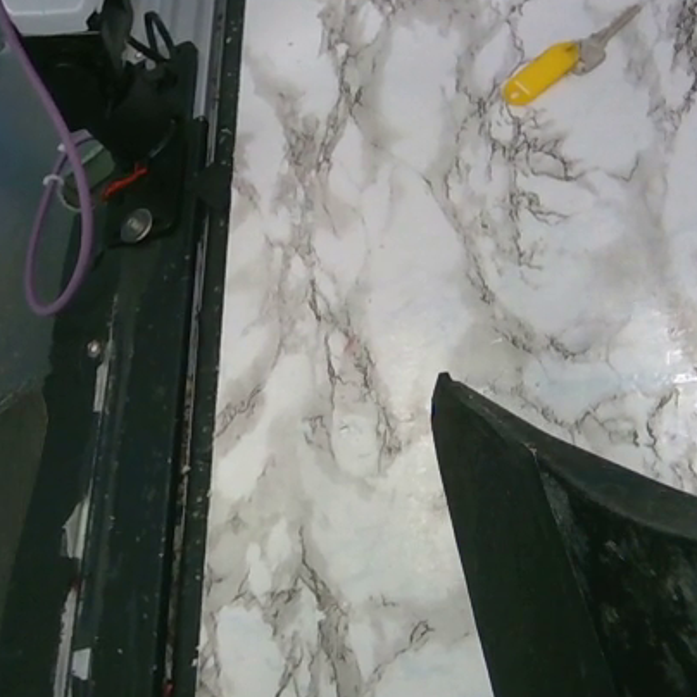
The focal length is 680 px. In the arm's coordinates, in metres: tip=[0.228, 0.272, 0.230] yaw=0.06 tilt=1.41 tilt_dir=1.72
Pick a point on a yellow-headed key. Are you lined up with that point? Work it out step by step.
Yellow-headed key: pixel (558, 59)
Where the gripper would land, going straight down: (467, 551)
Gap right in the picture ≈ 0.098 m
Gap up in the picture ≈ 0.269 m
Picture right, in the arm's axes = (cos(yaw), sin(yaw)) = (cos(0.06), sin(0.06)) = (0.998, 0.060)
Picture up, in the arm's axes = (-sin(yaw), cos(yaw)) = (-0.060, 0.998)
Move = gap right × picture right + gap up × picture up = 0.098 × (0.998, 0.060) + 0.269 × (-0.060, 0.998) = (0.082, 0.274) m
Goal = tip + move = (0.228, 0.272) + (0.082, 0.274) = (0.310, 0.546) m
Distance to move = √(0.082² + 0.274²) = 0.286 m
Lined up (within 0.02 m)? 0.286 ≥ 0.02, so no
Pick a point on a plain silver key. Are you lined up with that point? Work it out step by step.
Plain silver key: pixel (592, 47)
Where the gripper would land, going straight down: (467, 551)
Gap right in the picture ≈ 0.117 m
Gap up in the picture ≈ 0.270 m
Picture right, in the arm's axes = (cos(yaw), sin(yaw)) = (cos(0.06), sin(0.06)) = (0.998, 0.060)
Picture up, in the arm's axes = (-sin(yaw), cos(yaw)) = (-0.060, 0.998)
Move = gap right × picture right + gap up × picture up = 0.117 × (0.998, 0.060) + 0.270 × (-0.060, 0.998) = (0.101, 0.276) m
Goal = tip + move = (0.228, 0.272) + (0.101, 0.276) = (0.329, 0.548) m
Distance to move = √(0.101² + 0.276²) = 0.294 m
Lined up (within 0.02 m)? 0.294 ≥ 0.02, so no
